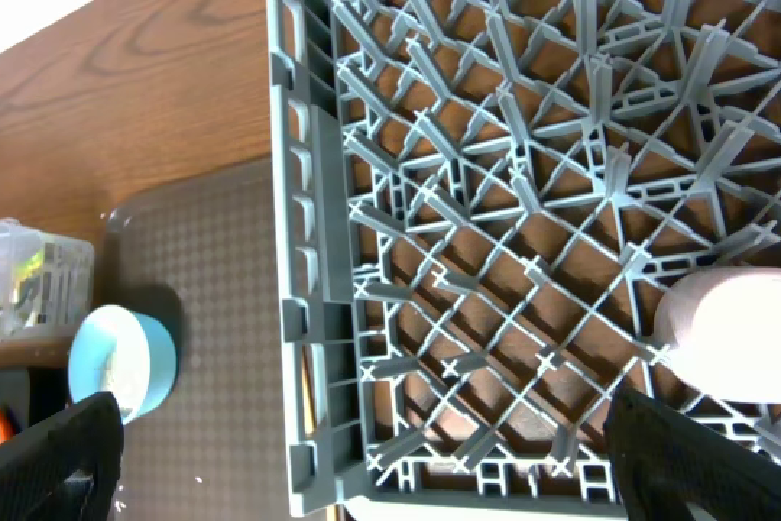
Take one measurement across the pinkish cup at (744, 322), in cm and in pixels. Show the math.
Physical size ≈ 6.3 cm
Edges: (742, 402), (746, 266)
Apparent size = √((746 − 742)² + (402 − 266)²) = 136 px
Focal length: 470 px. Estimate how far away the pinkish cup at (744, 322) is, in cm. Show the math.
Distance = focal length × physical size ÷ apparent size = 470 × 6.3 ÷ 136 = 21.8 cm
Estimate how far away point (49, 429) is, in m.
0.074
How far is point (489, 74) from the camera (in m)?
0.373
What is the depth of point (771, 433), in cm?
26.0
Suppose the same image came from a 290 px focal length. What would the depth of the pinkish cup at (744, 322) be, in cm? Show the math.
Distance = focal length × physical size ÷ apparent size = 290 × 6.3 ÷ 136 = 13.4 cm
